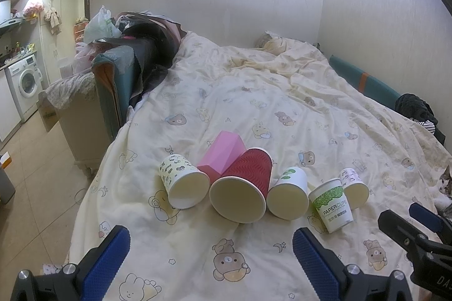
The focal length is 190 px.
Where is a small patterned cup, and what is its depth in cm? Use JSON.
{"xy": [183, 180], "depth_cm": 27.3}
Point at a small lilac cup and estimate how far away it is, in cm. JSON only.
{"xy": [353, 185], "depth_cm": 30.1}
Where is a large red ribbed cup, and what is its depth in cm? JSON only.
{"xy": [242, 187], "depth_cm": 25.4}
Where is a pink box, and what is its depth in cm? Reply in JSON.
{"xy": [224, 150], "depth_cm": 34.2}
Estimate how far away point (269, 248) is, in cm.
26.9
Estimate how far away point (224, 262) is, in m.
0.25
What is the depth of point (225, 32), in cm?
126.8
